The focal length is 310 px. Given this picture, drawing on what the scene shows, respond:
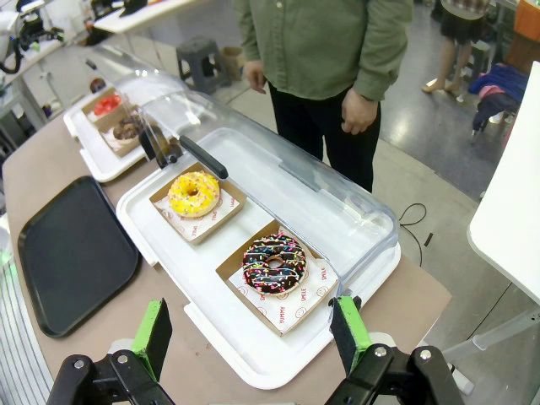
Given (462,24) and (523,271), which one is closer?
(523,271)

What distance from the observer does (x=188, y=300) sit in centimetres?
44.2

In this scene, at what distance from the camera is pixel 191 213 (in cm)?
50.7

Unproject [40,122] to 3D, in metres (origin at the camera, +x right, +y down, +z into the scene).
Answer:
(-2.124, -0.793, 2.180)

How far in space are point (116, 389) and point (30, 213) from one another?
2.532 feet

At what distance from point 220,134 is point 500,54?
2.206 meters

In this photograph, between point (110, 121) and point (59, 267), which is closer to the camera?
point (59, 267)

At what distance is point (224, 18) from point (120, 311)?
3.444 meters

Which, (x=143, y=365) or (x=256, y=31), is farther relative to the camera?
(x=256, y=31)

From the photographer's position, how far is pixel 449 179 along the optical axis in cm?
152.9

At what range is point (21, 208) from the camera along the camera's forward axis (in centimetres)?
62.5

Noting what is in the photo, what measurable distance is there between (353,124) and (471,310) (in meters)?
1.057

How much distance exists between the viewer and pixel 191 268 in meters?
0.467

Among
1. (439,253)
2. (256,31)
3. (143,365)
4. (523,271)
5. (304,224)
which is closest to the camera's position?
(143,365)

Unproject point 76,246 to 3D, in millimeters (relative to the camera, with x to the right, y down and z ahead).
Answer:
(-394, 78, 530)

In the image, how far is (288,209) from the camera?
324mm

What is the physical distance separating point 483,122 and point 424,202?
0.785 m

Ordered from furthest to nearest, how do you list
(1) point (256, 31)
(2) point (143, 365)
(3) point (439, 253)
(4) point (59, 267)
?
1. (3) point (439, 253)
2. (1) point (256, 31)
3. (4) point (59, 267)
4. (2) point (143, 365)

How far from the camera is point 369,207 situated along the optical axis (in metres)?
0.331

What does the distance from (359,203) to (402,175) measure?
1430mm

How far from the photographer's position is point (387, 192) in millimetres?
1548

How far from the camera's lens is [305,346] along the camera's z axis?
0.363m

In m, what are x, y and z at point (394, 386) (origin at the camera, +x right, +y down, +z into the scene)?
(0.042, 0.061, 0.086)
